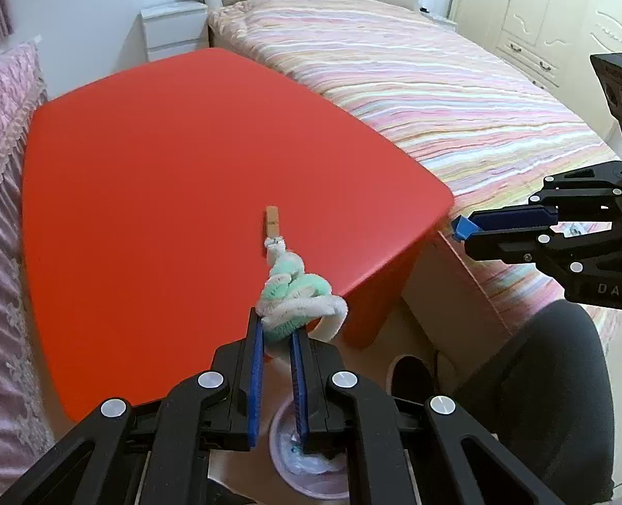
depth difference (the white nightstand @ <173, 24> farther than the surface at <395, 346>): 449 millimetres
depth difference (the surface at <263, 7> farther than the red table @ <171, 183>): 838 millimetres
depth difference (the surface at <307, 471> farther than the surface at <111, 232>): 240 millimetres
depth difference (the surface at <343, 141> farther than the surface at <134, 224>): 139 millimetres
camera-to-surface at <172, 310> distance: 256 millimetres
